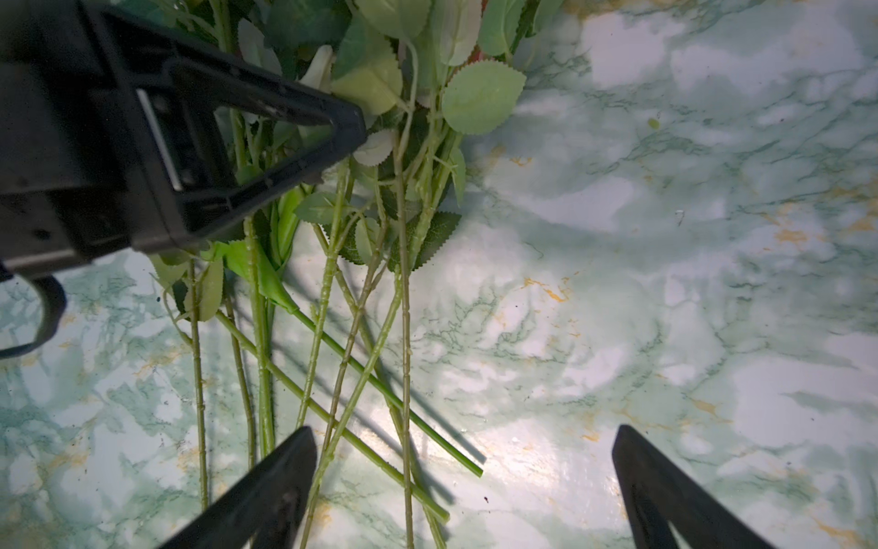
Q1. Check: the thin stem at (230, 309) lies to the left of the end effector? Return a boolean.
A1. true

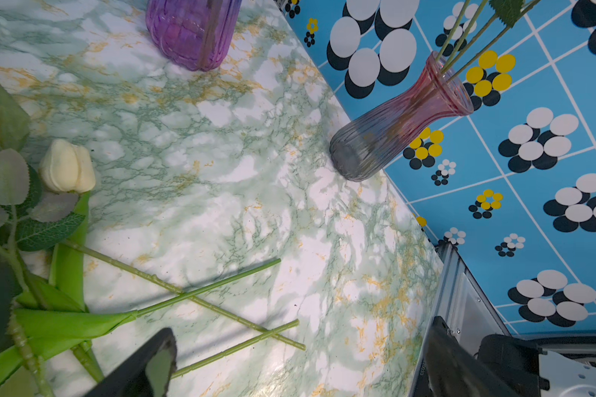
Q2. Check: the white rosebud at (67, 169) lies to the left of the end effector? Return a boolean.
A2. true

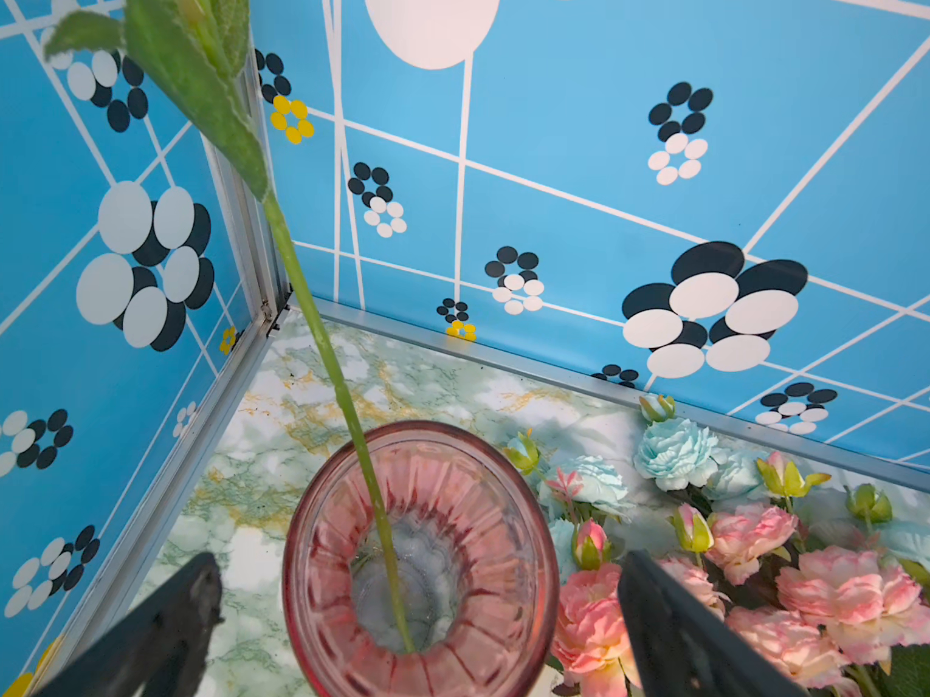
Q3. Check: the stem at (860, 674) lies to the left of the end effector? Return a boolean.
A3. false

